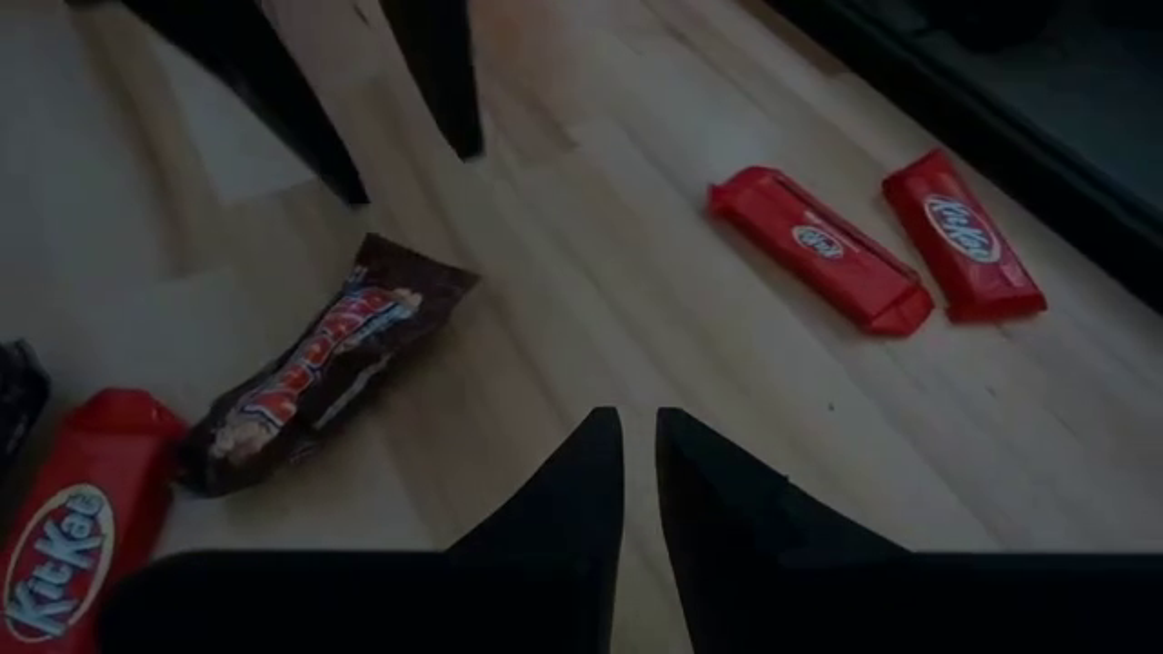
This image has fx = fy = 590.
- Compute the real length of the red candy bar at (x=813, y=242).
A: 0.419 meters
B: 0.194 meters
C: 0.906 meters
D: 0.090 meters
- D: 0.090 meters
